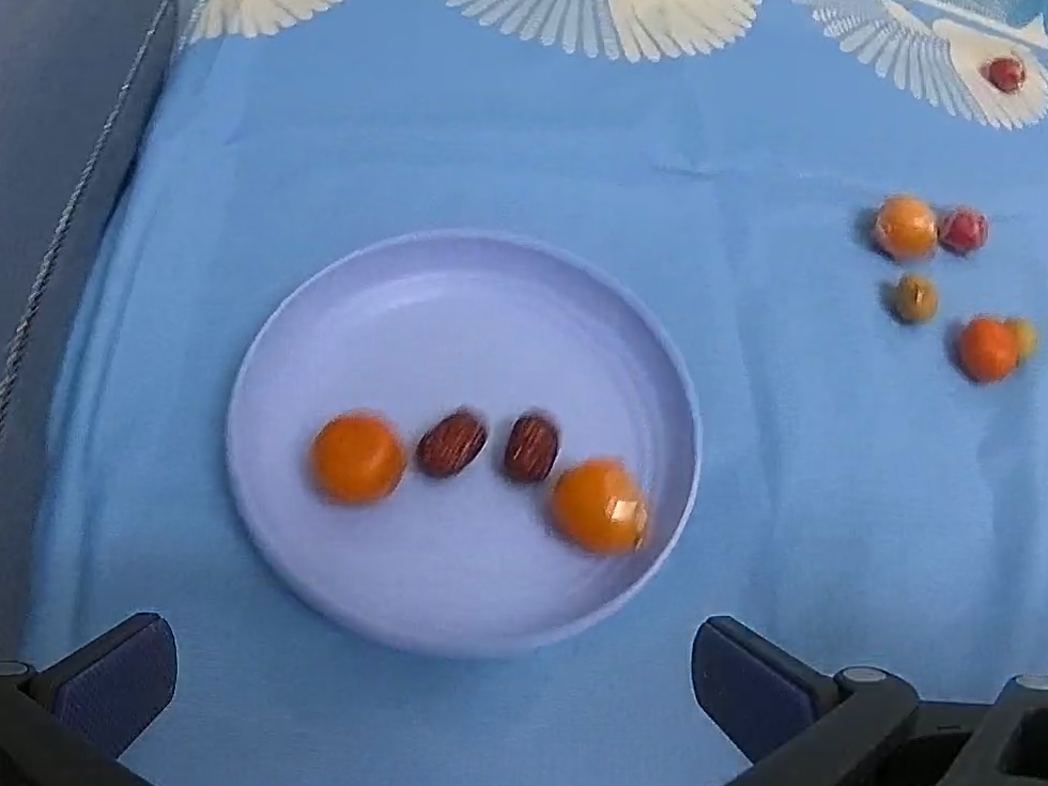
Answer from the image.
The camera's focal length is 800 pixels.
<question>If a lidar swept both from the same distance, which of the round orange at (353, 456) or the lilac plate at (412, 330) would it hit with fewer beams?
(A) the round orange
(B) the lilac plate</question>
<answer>A</answer>
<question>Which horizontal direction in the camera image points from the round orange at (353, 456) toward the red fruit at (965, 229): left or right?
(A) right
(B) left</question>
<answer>A</answer>
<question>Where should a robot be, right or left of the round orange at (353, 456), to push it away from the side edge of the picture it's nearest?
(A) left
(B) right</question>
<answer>A</answer>
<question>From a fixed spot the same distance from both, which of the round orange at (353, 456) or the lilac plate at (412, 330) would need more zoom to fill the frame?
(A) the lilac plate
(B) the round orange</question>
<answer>B</answer>
